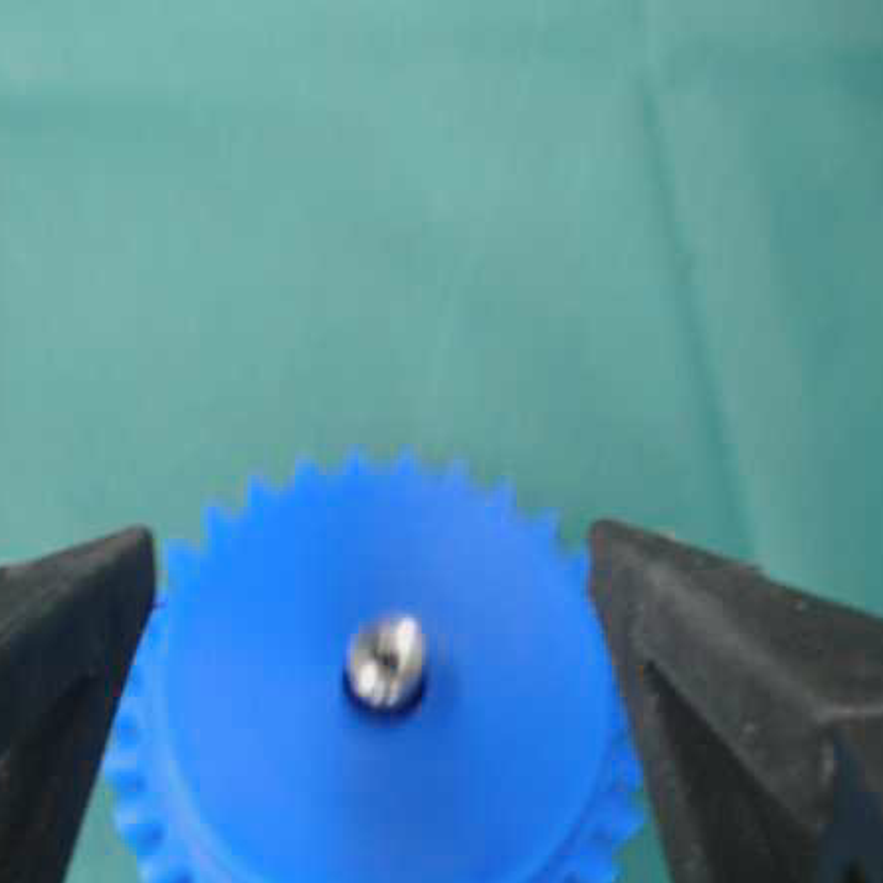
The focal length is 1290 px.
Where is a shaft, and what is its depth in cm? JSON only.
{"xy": [387, 660], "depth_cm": 17.5}
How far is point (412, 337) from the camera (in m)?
0.246
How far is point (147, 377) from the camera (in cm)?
24.0
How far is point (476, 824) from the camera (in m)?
0.175
